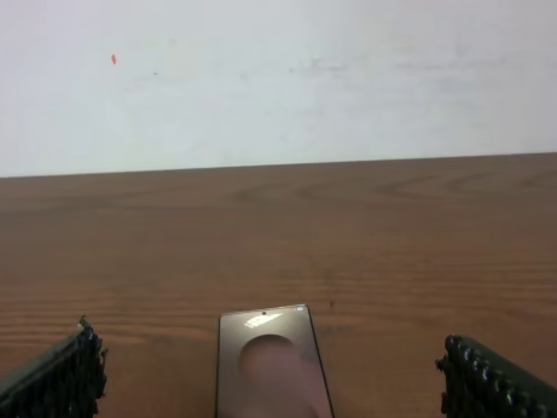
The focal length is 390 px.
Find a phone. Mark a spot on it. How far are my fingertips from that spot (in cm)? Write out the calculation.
Where the fingertips would meet: at (278, 356), depth ~ 9.5 cm
Phone: at (272, 402), depth ~ 27.0 cm
Forward = object depth - fingertip depth = 27.0 - 9.5 = 17.5 cm
Right of the fingertips ~ -0.6 cm
Down from the fingertips ~ 9.4 cm
Distance = sqrt(forward**2 + right**2 + down**2) = sqrt(17.5**2 + (-0.6)**2 + 9.4**2) = 19.9 cm
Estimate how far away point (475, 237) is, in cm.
43.6
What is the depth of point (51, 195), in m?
0.553
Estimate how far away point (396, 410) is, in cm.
26.2
